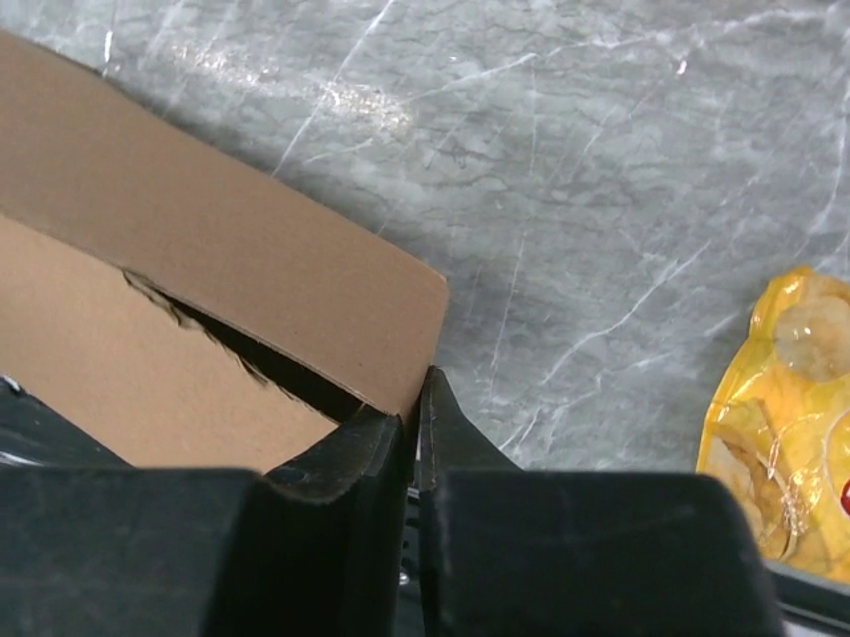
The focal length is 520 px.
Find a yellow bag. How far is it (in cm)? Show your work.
Pixel: (774, 443)
Edge pixels: (773, 280), (773, 559)
Span in the image = 559 − 280 = 279 px
Real span ≈ 15.8 cm
Depth = focal length × real span ÷ span in the image = 520 × 15.8 ÷ 279 = 29.4 cm
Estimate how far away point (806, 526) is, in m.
0.288
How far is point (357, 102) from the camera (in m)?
0.315
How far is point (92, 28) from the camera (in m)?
0.323
